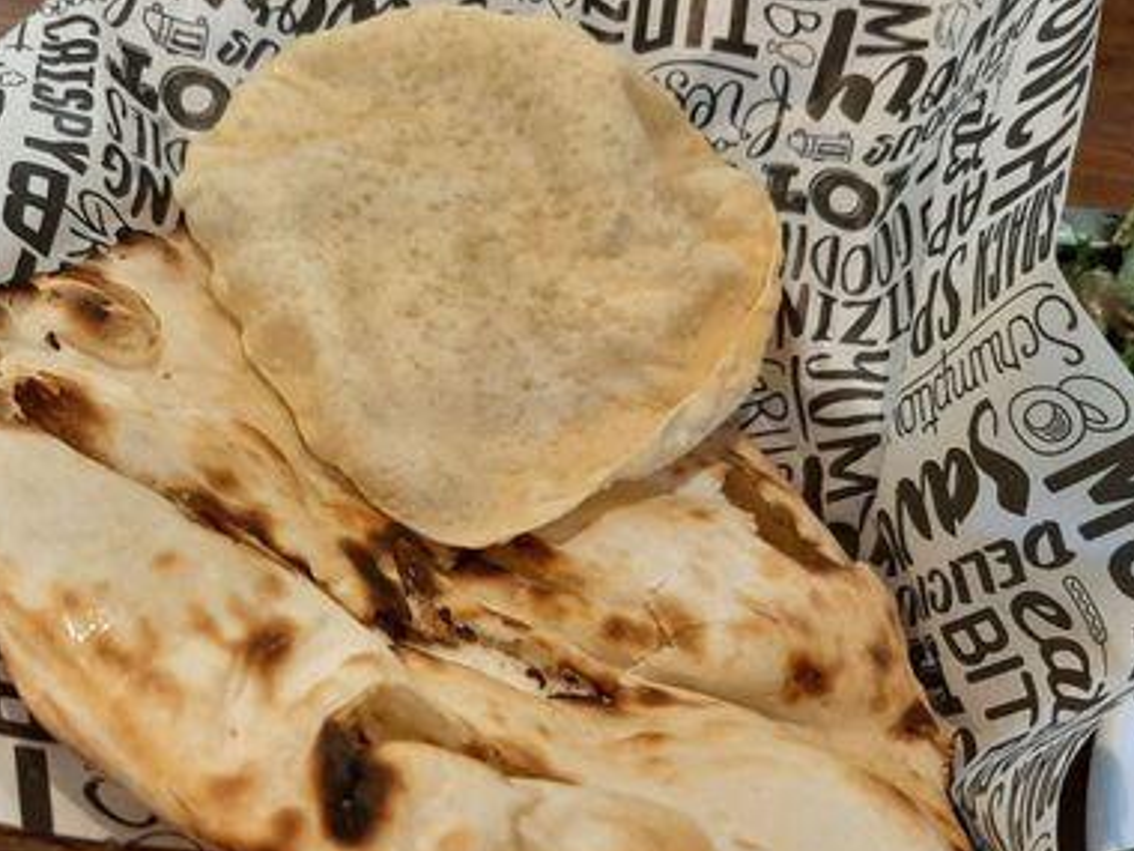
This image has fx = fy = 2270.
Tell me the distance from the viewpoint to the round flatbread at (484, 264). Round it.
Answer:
60 cm
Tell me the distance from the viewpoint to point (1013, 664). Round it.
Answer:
54 cm
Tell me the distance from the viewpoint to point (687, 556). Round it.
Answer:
55 cm
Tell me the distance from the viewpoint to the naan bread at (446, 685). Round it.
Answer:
48 cm
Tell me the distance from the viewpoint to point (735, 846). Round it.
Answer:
46 cm
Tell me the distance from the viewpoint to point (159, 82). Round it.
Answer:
65 cm
